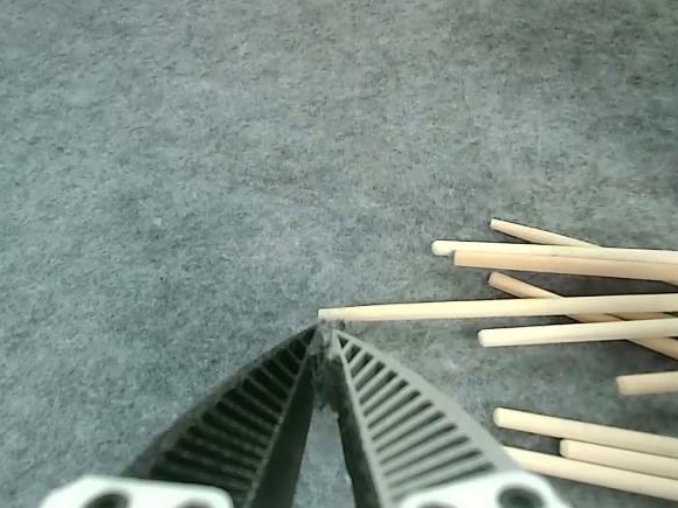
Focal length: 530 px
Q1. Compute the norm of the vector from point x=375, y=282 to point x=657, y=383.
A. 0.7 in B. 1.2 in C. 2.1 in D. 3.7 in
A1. D. 3.7 in

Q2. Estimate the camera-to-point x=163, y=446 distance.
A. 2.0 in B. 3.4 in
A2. B. 3.4 in

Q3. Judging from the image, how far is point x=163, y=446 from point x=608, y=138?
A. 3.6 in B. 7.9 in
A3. B. 7.9 in

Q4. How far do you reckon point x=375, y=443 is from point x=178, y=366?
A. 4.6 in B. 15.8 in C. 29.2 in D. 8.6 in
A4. A. 4.6 in

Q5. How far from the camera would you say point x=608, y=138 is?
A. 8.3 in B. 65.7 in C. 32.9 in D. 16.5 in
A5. A. 8.3 in

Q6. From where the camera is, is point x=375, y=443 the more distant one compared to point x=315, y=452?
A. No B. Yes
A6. A. No

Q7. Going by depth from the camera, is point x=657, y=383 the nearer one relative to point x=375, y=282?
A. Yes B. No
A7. A. Yes

